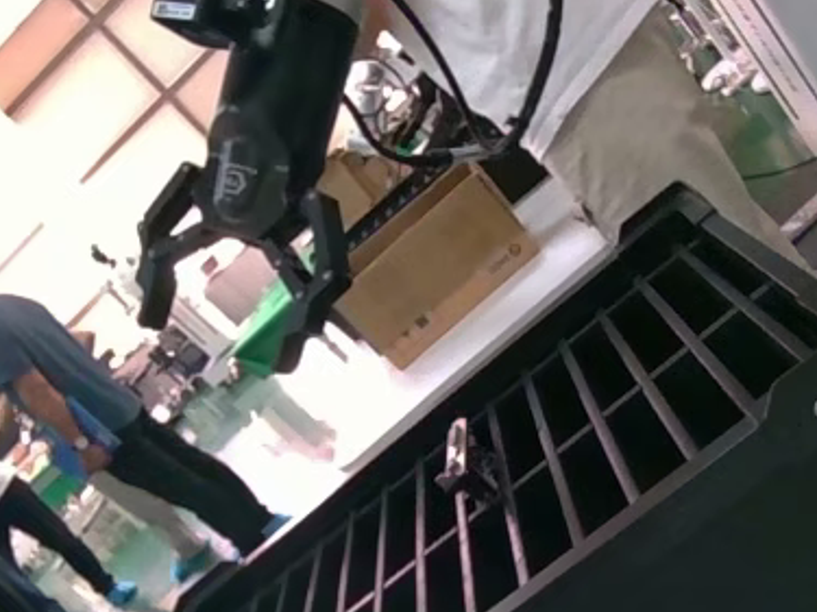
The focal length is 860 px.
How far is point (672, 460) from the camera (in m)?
0.50
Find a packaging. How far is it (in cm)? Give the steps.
Location: (443, 255)
Edges: (357, 329), (504, 201)
Size in pixels = sqrt((504 - 357)**2 + (329 - 201)**2) = 195 px
Actual size ~ 31.1 cm
Depth = focal length * actual size / size in pixels = 860 * 31.1 / 195 = 137.2 cm
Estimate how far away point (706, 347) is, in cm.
51.2
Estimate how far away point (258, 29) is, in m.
0.57
